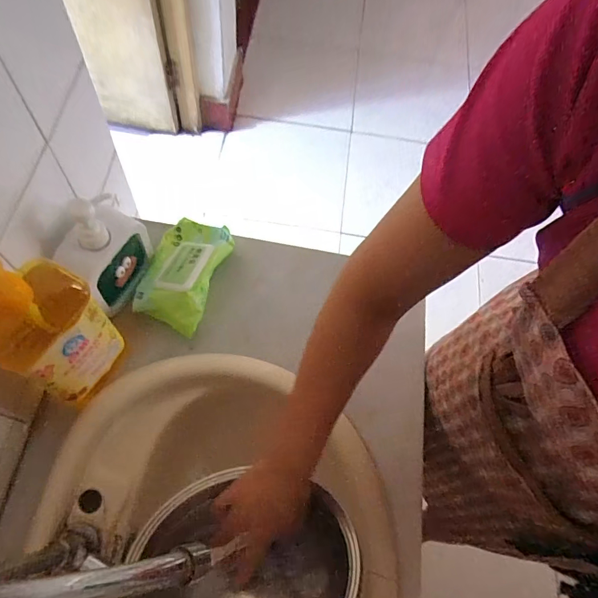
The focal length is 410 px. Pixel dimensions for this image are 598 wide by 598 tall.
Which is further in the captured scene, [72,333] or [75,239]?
[75,239]

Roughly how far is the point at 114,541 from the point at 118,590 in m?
0.300

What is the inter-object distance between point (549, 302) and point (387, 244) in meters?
0.153

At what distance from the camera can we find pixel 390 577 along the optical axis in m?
0.471

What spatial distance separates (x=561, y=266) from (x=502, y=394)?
0.210 metres

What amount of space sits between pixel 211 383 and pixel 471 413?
1.055ft

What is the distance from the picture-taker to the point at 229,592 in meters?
0.431

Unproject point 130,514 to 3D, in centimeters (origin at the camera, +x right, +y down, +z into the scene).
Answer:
(-20.6, 26.4, 46.5)

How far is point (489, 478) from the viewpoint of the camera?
0.516 meters

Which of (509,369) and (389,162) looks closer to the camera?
(509,369)

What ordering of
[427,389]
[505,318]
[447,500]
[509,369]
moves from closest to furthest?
1. [509,369]
2. [505,318]
3. [427,389]
4. [447,500]

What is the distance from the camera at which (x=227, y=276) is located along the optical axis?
0.650 m

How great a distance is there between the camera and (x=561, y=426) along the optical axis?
0.283 m

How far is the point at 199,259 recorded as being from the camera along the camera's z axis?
1.907 feet

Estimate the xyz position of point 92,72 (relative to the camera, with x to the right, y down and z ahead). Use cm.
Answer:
(-69.6, -75.4, 140.0)

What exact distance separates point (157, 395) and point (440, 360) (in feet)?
1.264

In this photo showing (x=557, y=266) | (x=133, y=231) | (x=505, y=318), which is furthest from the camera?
(x=133, y=231)

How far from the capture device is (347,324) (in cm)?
42.1

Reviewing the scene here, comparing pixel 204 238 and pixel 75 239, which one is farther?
pixel 204 238

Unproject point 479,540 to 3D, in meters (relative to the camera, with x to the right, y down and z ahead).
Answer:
(0.302, 0.409, 0.683)

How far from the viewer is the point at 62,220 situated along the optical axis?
466 millimetres

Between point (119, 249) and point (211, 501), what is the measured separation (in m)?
0.337

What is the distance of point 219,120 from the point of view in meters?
1.784
